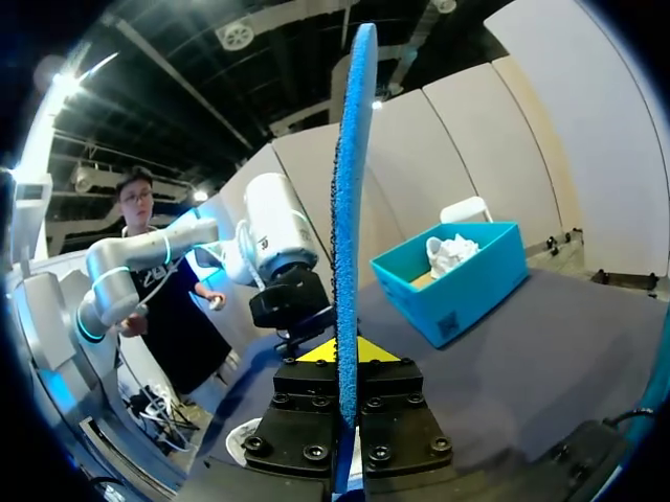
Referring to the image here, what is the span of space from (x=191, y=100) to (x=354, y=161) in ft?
16.82

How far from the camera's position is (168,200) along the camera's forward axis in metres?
4.58

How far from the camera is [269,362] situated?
0.66 metres

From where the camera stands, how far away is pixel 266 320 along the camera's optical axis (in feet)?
0.76

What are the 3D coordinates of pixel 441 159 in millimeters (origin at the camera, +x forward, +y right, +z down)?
(1696, 811, -866)

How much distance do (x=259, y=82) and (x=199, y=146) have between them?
222.1 centimetres

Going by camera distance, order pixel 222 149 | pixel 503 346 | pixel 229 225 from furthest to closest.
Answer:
pixel 222 149
pixel 229 225
pixel 503 346

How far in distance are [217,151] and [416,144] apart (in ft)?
17.17

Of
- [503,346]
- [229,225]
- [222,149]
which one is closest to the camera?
[503,346]

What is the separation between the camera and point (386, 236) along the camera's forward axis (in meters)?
1.89

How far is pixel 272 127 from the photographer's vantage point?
4.71m

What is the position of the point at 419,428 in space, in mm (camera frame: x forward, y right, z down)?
(52, 22, 55)

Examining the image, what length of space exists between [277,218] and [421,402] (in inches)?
11.96

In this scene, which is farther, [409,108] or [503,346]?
[409,108]

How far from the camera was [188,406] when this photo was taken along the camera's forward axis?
1757 mm

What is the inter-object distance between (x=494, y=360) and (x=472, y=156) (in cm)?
188.8

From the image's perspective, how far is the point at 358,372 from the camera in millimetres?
78

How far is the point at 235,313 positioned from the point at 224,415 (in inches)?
63.78

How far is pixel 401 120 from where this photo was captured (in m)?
1.66

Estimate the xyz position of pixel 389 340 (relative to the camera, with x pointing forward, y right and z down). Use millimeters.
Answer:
(504, 98, 202)

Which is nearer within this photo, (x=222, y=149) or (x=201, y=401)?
(x=201, y=401)

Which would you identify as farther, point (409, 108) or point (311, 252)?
point (409, 108)

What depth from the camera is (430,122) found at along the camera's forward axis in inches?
63.35
